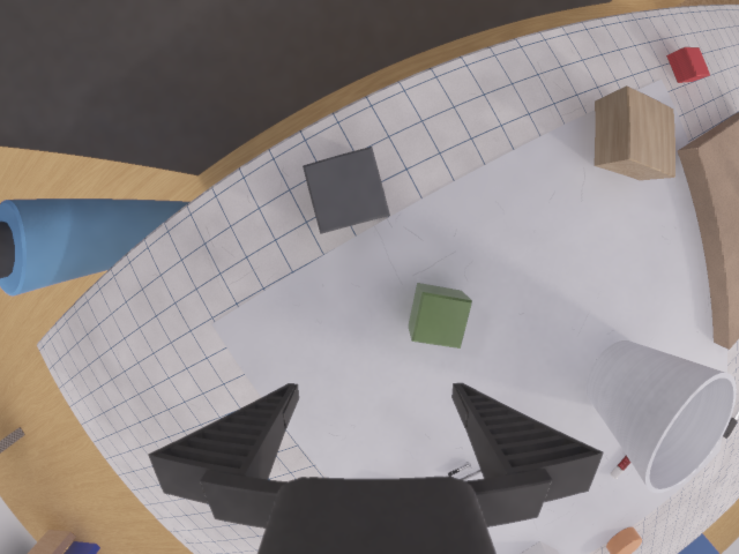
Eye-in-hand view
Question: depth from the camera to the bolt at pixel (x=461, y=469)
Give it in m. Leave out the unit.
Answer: 0.211

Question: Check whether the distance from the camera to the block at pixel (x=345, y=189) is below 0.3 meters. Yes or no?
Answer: Yes.

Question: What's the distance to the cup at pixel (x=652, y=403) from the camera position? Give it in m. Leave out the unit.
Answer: 0.126

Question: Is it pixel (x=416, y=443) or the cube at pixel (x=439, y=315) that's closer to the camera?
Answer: cube at pixel (x=439, y=315)

